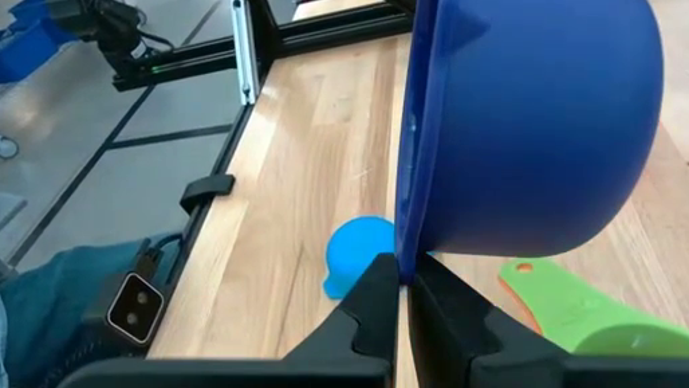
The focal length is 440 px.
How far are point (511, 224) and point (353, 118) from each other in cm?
38.9

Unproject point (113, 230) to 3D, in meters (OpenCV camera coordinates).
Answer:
(-0.960, 0.151, 1.821)

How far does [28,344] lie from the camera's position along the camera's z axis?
24.26 inches

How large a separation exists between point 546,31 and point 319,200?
12.83 inches

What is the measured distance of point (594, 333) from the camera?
205 millimetres

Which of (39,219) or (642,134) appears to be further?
(39,219)

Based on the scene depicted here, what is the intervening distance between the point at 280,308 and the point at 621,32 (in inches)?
11.50

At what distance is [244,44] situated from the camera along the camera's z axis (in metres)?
0.566

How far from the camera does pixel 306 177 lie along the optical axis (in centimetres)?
42.8

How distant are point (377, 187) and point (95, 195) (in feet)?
6.658

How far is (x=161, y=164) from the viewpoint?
206.6 centimetres

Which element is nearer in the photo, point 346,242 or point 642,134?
point 642,134

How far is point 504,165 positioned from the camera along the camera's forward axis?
86 mm

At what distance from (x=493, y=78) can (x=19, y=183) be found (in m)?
2.851

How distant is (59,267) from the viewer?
67.2cm

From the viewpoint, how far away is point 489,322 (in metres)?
0.068

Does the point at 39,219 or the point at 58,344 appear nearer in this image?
the point at 58,344

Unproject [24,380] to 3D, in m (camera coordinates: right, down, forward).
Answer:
(-0.446, 0.260, 0.610)

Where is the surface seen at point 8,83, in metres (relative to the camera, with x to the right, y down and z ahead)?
(-2.081, -0.681, 2.725)

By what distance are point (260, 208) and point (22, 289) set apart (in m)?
0.500

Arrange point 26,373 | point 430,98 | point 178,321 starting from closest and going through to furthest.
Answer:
1. point 430,98
2. point 178,321
3. point 26,373

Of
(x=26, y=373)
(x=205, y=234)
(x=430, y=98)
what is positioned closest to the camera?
(x=430, y=98)

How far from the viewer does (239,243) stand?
0.391 metres
